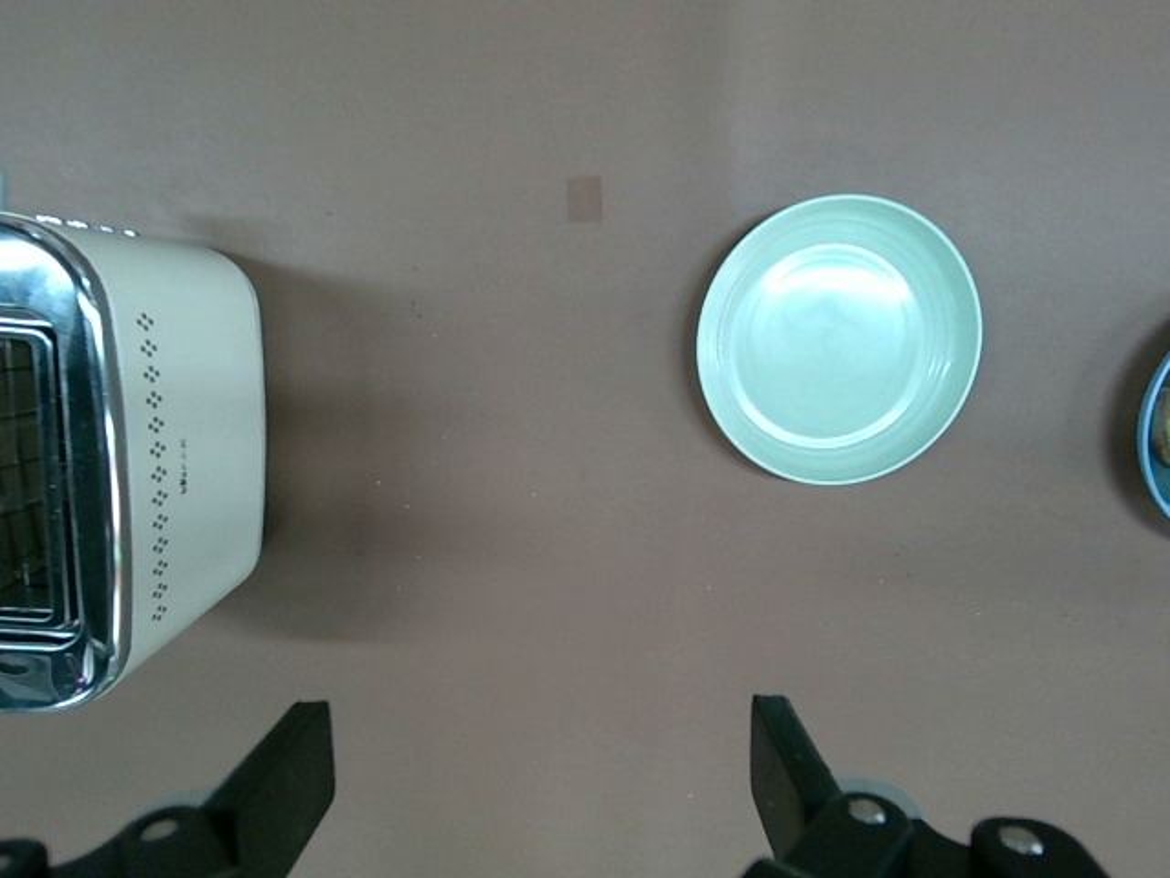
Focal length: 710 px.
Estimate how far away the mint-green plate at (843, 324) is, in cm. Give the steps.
Physical size: about 19.8 cm
Opposite edges: (839, 196), (839, 483)
Apparent size = 483 - 196 = 287 px
Depth = focal length * physical size / apparent size = 710 * 19.8 / 287 = 49.0 cm
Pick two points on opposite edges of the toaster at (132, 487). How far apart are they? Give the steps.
Physical size: about 23.2 cm
Opposite edges: (132, 233), (132, 668)
Apparent size = 668 - 233 = 435 px
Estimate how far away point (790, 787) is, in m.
0.117
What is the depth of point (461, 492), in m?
0.525
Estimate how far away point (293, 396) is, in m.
0.509
